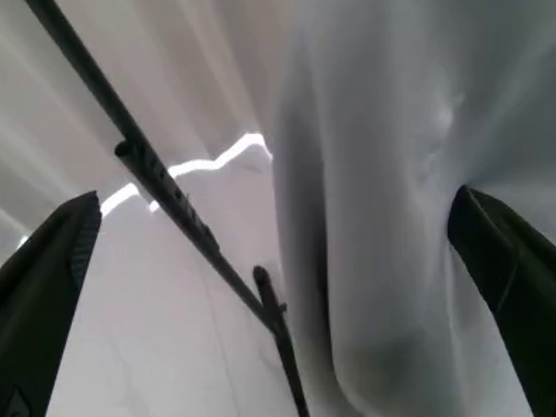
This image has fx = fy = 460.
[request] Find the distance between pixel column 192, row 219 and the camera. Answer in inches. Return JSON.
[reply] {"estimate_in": 24.6}
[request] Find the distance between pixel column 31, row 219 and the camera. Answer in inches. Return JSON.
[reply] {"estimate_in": 53.3}
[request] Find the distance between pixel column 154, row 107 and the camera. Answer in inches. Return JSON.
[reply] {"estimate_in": 48.4}
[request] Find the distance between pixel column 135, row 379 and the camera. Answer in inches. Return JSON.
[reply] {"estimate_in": 44.0}
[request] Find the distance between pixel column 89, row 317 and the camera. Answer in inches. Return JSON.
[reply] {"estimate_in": 48.6}
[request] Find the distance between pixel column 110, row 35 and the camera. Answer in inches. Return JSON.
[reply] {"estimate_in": 40.9}
